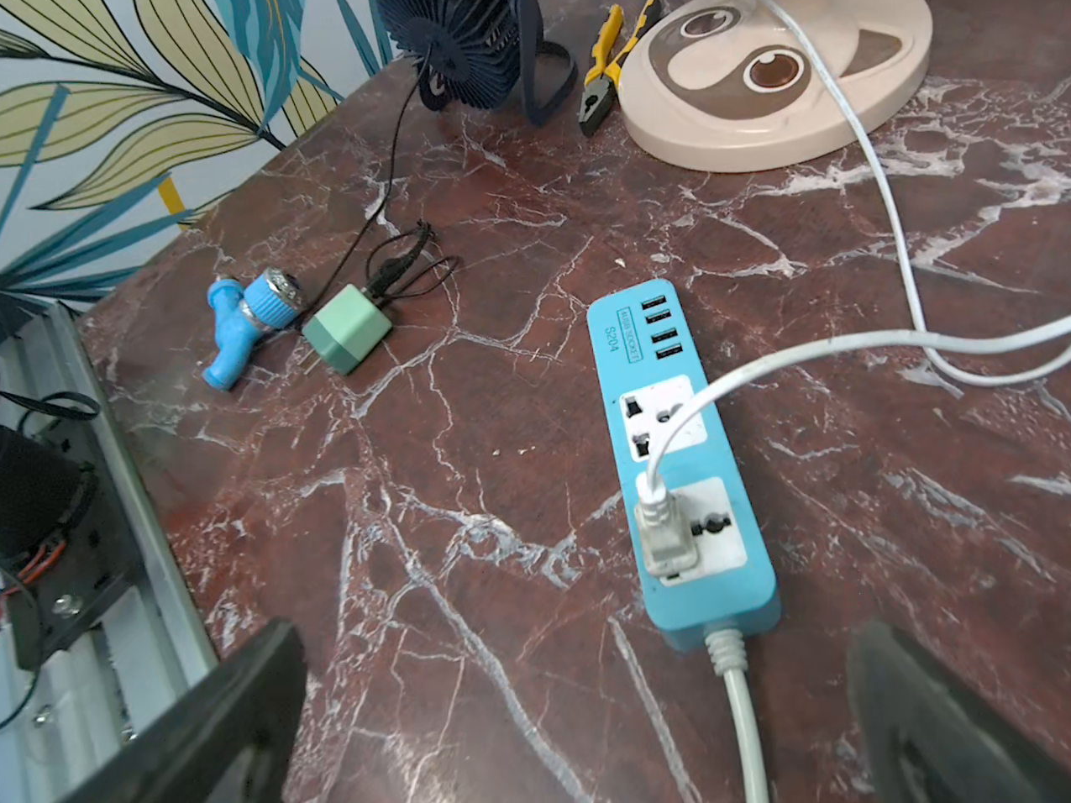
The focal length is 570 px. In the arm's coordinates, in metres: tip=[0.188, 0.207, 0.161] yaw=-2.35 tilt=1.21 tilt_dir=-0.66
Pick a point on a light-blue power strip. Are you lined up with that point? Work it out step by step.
Light-blue power strip: at (726, 593)
Spot straight below the gripper: (705, 764)
Error right in the image ~ 0.018 m
Error up in the image ~ 0.044 m
Image right, in the arm's axes = (cos(yaw), sin(yaw)) = (cos(-2.35), sin(-2.35)) = (-0.703, -0.711)
Image up, in the arm's axes = (-sin(yaw), cos(yaw)) = (0.711, -0.703)
Move = error right * image right + error up * image up = 0.018 * (-0.703, -0.711) + 0.044 * (0.711, -0.703) = (0.019, -0.044) m
New position = tip + move = (0.188, 0.207) + (0.019, -0.044) = (0.207, 0.163) m
Length of the move = sqrt(0.019**2 + (-0.044)**2) = 0.048 m
Lined up (within 0.02 m)? 0.048 >= 0.02, so no
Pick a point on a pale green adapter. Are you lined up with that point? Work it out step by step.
Pale green adapter: at (345, 330)
Spot straight below the gripper: (705, 764)
Error right in the image ~ -0.199 m
Error up in the image ~ 0.219 m
Image right, in the arm's axes = (cos(yaw), sin(yaw)) = (cos(-2.35), sin(-2.35)) = (-0.703, -0.711)
Image up, in the arm's axes = (-sin(yaw), cos(yaw)) = (0.711, -0.703)
Move = error right * image right + error up * image up = -0.199 * (-0.703, -0.711) + 0.219 * (0.711, -0.703) = (0.296, -0.012) m
New position = tip + move = (0.188, 0.207) + (0.296, -0.012) = (0.484, 0.195) m
Length of the move = sqrt(0.296**2 + (-0.012)**2) = 0.296 m
Lined up (within 0.02 m)? 0.296 >= 0.02, so no
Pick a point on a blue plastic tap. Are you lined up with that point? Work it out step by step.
Blue plastic tap: at (261, 309)
Spot straight below the gripper: (705, 764)
Error right in the image ~ -0.281 m
Error up in the image ~ 0.256 m
Image right, in the arm's axes = (cos(yaw), sin(yaw)) = (cos(-2.35), sin(-2.35)) = (-0.703, -0.711)
Image up, in the arm's axes = (-sin(yaw), cos(yaw)) = (0.711, -0.703)
Move = error right * image right + error up * image up = -0.281 * (-0.703, -0.711) + 0.256 * (0.711, -0.703) = (0.380, 0.020) m
New position = tip + move = (0.188, 0.207) + (0.380, 0.020) = (0.568, 0.227) m
Length of the move = sqrt(0.380**2 + 0.020**2) = 0.381 m
Lined up (within 0.02 m)? 0.381 >= 0.02, so no
